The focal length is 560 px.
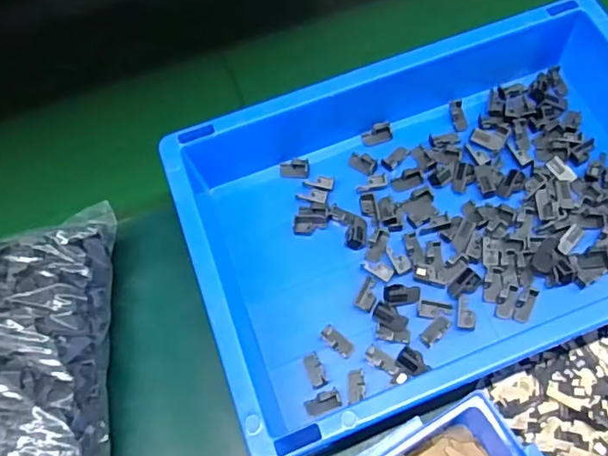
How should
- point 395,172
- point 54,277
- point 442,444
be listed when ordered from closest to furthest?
point 442,444 < point 54,277 < point 395,172

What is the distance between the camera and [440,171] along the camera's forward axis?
1.248ft

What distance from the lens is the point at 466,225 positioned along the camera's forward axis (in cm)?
35.7

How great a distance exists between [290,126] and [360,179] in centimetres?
6.4

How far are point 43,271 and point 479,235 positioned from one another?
0.885 feet

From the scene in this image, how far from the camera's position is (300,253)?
37.6 cm

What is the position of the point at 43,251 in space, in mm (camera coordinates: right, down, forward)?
(-155, 14, 351)

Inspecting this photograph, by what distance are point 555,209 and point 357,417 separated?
0.192 metres

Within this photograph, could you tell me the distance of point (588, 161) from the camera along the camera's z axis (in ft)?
1.221

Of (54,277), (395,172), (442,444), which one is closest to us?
(442,444)

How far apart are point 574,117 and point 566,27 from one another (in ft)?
0.204

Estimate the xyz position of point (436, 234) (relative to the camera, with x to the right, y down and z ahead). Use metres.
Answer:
(0.088, 0.004, 0.361)

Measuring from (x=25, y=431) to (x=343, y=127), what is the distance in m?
0.269

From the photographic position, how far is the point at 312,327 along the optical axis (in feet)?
1.156

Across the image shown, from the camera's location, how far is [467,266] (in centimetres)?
35.1

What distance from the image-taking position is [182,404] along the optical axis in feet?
1.193

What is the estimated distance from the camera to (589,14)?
0.364 m

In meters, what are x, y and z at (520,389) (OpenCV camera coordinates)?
(0.132, 0.098, 0.326)

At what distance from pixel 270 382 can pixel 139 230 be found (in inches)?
6.04

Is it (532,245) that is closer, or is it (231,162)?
(532,245)

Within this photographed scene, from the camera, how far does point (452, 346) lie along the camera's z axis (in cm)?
33.2

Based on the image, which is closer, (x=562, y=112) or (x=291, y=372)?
(x=291, y=372)

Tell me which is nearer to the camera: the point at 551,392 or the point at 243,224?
the point at 551,392
